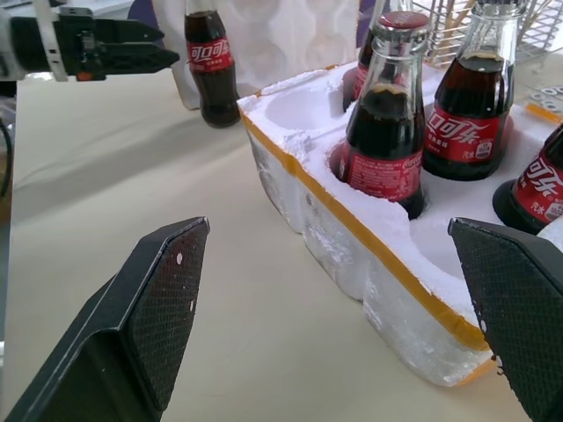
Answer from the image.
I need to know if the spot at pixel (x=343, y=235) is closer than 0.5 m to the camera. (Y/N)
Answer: Y
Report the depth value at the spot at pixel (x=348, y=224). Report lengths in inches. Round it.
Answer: approx. 8 in
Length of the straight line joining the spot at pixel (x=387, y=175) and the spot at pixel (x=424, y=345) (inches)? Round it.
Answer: approx. 4 in
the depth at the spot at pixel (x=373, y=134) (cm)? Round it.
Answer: approx. 20 cm
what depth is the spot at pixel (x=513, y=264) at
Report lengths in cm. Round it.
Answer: approx. 7 cm
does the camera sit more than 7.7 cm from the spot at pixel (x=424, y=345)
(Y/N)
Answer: Y
